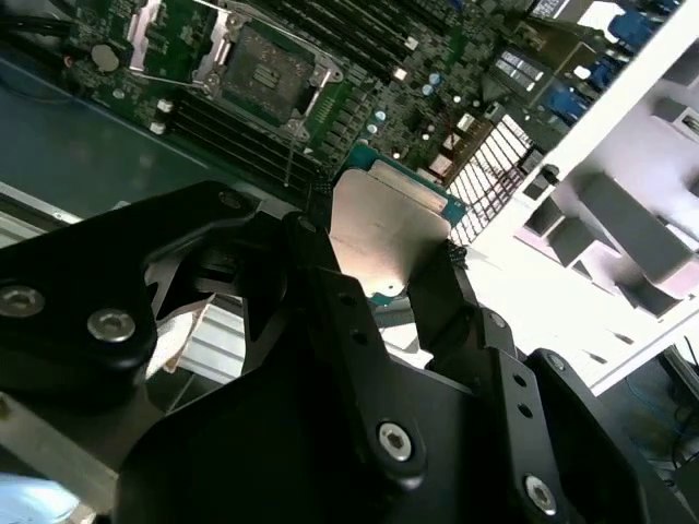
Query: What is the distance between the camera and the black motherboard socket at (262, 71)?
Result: About 0.334 metres.
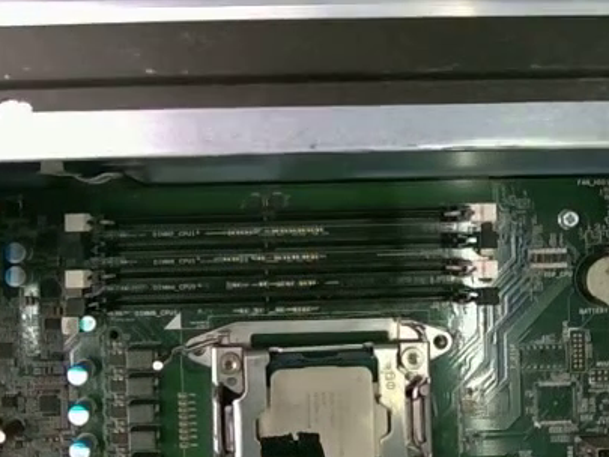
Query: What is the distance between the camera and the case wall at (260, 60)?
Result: About 0.081 metres.
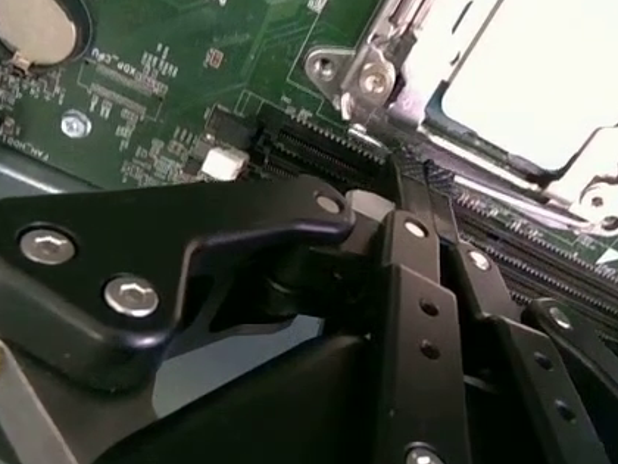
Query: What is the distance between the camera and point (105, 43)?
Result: About 0.151 metres.
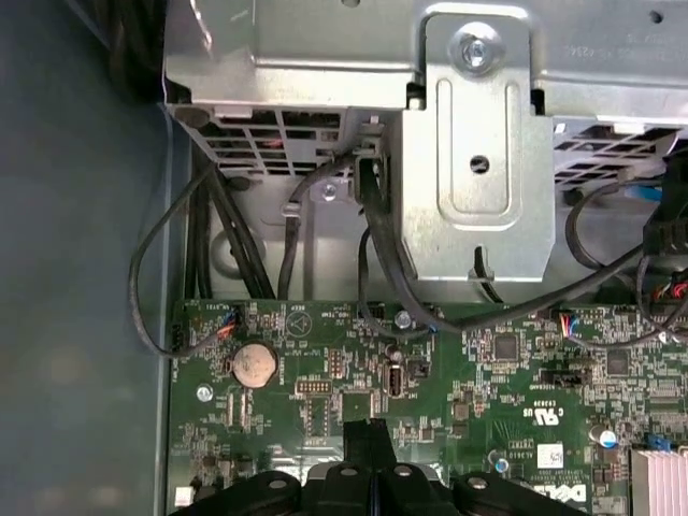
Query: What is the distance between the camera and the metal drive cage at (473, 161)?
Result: About 0.132 metres.
